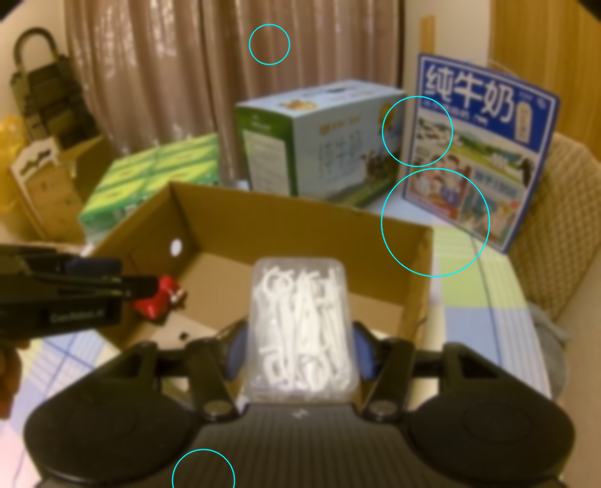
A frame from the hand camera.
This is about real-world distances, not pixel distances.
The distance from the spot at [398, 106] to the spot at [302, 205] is 11.3 inches.
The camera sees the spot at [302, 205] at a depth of 11.3 inches.
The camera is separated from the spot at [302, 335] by 4.9 inches.
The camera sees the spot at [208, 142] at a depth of 20.8 inches.
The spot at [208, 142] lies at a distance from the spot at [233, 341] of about 20.9 inches.
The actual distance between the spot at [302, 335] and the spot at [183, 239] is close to 13.3 inches.
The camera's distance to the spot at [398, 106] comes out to 16.0 inches.
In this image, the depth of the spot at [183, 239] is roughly 15.9 inches.
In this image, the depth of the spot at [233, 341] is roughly 4.2 inches.
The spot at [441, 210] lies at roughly 17.8 inches from the camera.
